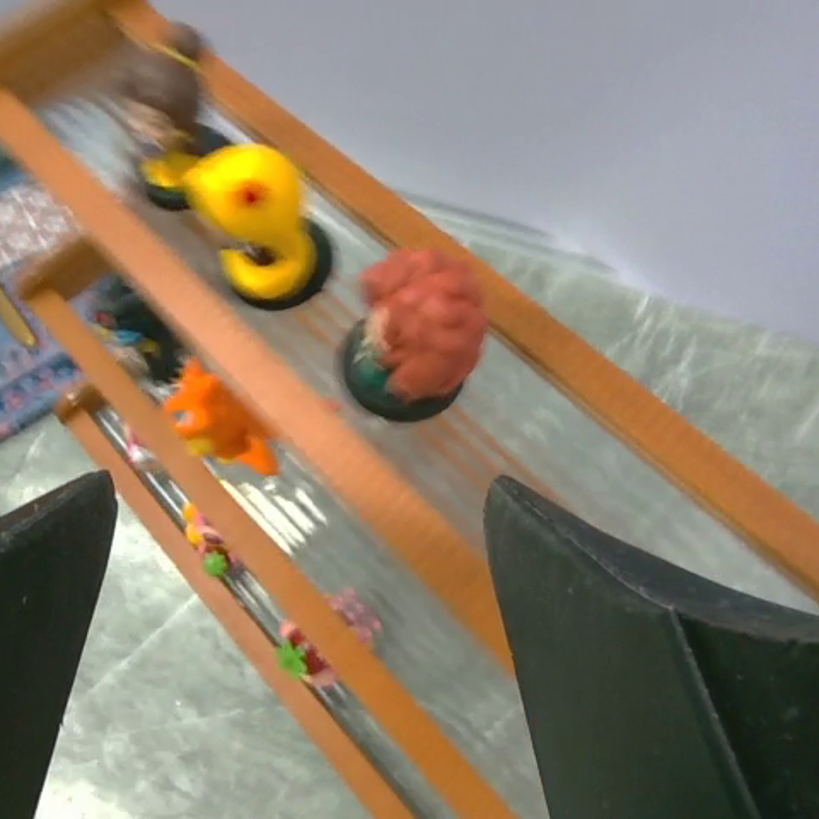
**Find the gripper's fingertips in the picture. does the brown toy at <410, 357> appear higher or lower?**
higher

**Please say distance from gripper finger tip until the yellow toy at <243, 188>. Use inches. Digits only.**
4.2

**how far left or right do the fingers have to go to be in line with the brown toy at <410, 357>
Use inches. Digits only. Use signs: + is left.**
-1.3

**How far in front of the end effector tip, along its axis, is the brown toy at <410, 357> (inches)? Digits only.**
2.3

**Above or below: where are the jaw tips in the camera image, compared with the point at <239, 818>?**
above

